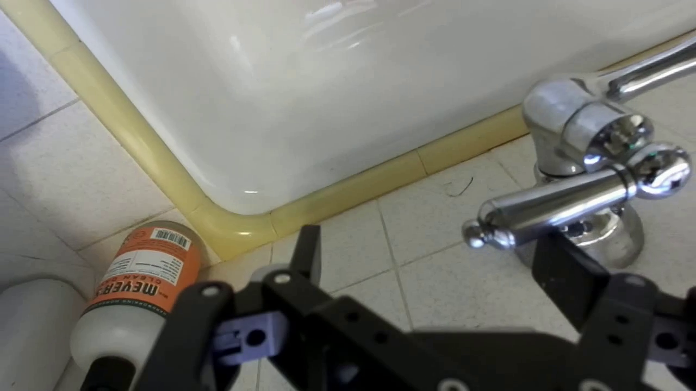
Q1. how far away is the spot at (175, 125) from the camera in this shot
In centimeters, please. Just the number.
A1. 34.6

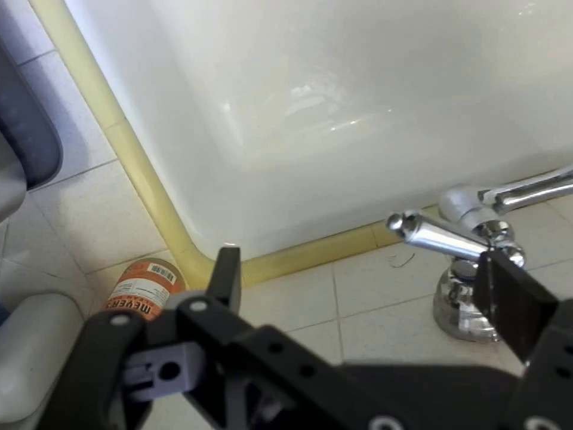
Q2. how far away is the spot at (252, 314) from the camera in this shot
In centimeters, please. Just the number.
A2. 44.4

